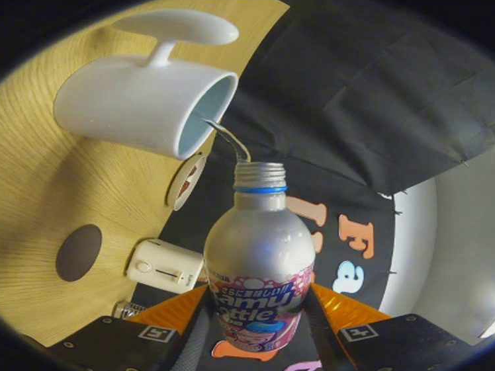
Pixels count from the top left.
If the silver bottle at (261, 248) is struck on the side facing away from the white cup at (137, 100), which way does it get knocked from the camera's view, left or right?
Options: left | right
left
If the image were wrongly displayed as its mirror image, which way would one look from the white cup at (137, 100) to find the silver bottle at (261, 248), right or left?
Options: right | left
left
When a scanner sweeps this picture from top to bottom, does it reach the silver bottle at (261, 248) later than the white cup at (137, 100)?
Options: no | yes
yes
